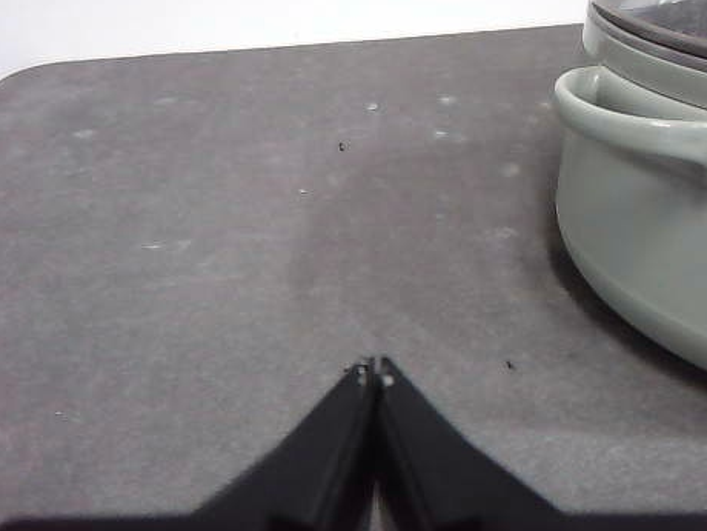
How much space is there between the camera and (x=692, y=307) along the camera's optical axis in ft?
0.863

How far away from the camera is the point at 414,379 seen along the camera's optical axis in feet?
1.005

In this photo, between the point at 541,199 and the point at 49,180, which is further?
the point at 49,180

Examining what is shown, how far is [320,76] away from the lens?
2.162 ft

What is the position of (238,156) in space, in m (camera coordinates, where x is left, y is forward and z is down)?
(0.085, 0.515, -0.081)

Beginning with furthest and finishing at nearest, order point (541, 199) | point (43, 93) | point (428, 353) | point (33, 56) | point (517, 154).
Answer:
1. point (33, 56)
2. point (43, 93)
3. point (517, 154)
4. point (541, 199)
5. point (428, 353)

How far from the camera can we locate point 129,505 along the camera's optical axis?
0.866 feet

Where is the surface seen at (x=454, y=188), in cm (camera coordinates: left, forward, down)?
(-6.5, 45.0, -5.0)

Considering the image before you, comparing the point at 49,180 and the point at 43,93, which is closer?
the point at 49,180

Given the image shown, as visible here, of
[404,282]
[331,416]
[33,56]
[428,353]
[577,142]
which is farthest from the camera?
[33,56]

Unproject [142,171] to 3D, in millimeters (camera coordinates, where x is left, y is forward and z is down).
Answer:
(151, 503, -67)

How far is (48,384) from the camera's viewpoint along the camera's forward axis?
0.322 m

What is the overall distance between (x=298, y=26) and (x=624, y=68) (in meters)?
0.541

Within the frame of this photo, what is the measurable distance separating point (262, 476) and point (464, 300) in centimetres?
27.0

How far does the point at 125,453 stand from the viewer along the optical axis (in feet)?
0.935

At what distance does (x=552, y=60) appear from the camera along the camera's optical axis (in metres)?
0.647

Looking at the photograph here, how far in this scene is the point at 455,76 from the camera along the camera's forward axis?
2.075ft

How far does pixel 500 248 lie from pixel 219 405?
0.579 feet

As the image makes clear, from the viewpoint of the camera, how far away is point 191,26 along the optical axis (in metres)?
0.736

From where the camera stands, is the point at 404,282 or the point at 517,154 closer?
the point at 404,282

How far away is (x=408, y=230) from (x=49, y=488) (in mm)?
228

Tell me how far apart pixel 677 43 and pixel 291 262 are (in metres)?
0.226

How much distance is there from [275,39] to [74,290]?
45.4 cm
